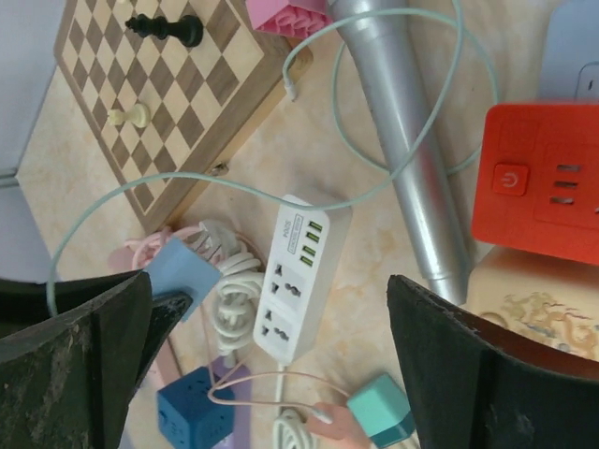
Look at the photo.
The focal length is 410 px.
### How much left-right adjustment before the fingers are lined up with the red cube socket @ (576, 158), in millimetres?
Right: 114 mm.

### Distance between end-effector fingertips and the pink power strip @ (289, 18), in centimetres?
18.8 cm.

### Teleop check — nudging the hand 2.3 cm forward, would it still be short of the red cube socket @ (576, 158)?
Yes.

